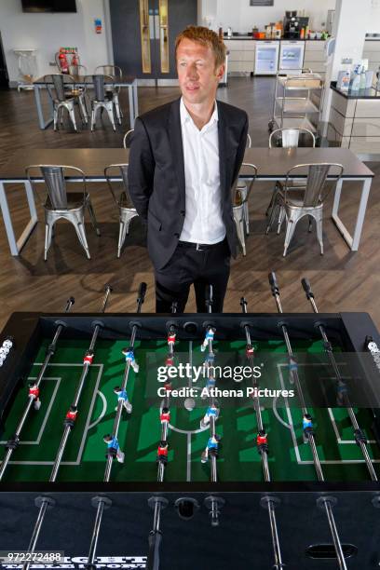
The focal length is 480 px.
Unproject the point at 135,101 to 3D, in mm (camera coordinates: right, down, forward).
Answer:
(-945, -3173, 8312)

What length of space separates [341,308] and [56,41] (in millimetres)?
10370

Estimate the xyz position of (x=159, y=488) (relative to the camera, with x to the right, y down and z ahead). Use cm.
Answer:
(-8, 54, 128)

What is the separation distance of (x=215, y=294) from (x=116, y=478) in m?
1.17

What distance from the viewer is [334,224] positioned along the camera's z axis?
15.7 feet

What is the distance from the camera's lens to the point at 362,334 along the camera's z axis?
5.90 ft

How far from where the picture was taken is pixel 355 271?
400 centimetres

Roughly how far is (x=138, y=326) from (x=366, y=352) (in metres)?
0.86

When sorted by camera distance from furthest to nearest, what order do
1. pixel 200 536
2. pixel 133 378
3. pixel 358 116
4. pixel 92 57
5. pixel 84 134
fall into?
1. pixel 92 57
2. pixel 84 134
3. pixel 358 116
4. pixel 133 378
5. pixel 200 536

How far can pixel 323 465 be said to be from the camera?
1480 mm

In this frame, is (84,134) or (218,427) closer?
(218,427)

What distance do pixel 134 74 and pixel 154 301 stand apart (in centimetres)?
958

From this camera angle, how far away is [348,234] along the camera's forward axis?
177 inches

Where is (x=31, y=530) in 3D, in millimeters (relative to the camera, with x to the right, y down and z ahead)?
(-453, 700, 1367)

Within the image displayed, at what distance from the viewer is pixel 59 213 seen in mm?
3998

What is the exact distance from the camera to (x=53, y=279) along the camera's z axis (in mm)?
3908

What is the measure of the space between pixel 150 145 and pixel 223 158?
1.04 feet

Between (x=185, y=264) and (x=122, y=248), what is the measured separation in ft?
7.25

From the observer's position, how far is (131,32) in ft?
36.5

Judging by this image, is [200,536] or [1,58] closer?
[200,536]

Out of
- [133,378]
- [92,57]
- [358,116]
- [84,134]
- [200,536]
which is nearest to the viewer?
[200,536]

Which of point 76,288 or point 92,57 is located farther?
point 92,57

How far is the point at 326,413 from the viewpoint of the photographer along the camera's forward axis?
1.66 m
